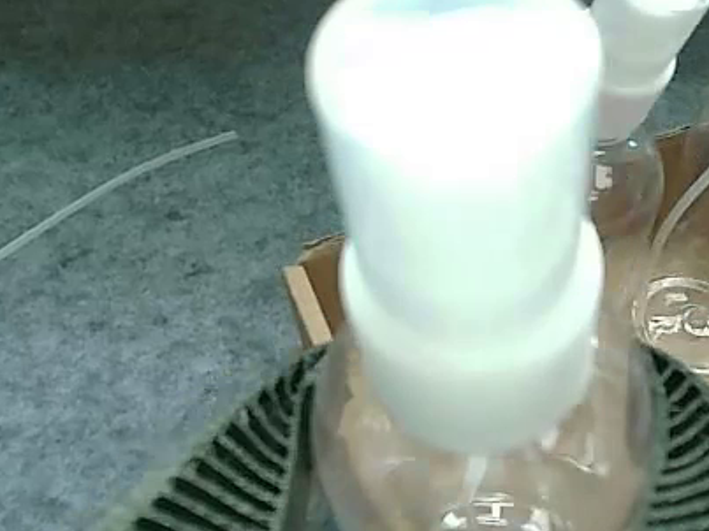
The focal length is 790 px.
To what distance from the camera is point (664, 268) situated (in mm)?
247

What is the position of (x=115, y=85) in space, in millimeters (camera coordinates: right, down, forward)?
(-98, -75, 338)

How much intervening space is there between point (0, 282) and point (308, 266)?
11.5cm

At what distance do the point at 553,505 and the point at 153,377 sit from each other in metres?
0.178

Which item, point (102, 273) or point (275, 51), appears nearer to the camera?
point (102, 273)

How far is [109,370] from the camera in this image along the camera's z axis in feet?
0.835

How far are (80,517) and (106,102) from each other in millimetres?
171

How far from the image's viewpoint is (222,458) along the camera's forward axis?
98 millimetres

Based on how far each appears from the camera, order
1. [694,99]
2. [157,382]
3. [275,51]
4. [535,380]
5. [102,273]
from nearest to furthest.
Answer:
[535,380] → [157,382] → [102,273] → [694,99] → [275,51]

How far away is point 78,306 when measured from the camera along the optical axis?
0.270m

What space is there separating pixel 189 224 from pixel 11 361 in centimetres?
7.0

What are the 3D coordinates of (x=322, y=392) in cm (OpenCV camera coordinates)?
(-0.4, 1.7, 10.8)

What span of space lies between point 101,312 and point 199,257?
3.5 cm

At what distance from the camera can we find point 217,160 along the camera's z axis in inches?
12.14

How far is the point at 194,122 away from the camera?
0.323 metres

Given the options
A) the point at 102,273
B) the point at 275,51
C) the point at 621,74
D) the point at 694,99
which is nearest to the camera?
the point at 621,74

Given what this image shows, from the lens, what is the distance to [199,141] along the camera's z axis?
1.034 feet

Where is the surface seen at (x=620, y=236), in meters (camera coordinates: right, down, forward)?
(0.063, -0.007, 0.182)

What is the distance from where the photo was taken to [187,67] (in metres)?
0.344

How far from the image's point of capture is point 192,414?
243mm

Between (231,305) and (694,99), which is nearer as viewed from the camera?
(231,305)

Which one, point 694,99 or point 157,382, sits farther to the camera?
point 694,99

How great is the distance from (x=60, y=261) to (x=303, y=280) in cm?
10.5
